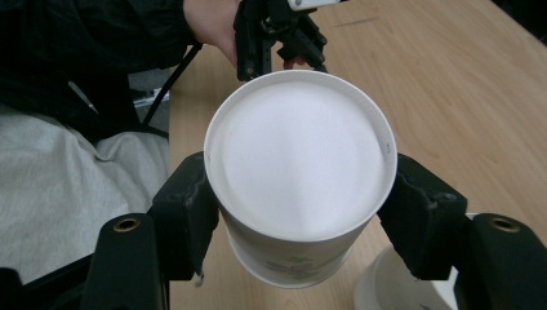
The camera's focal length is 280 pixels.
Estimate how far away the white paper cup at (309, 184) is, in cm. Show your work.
Actual size ≈ 5.4 cm
Edges: (213, 119), (367, 223)
Apparent size = √((367 − 213)² + (223 − 119)²) = 186 px
Depth = focal length × actual size / apparent size = 280 × 5.4 / 186 = 8.1 cm
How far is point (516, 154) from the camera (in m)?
0.348
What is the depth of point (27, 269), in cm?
26.2
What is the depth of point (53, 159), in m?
0.317
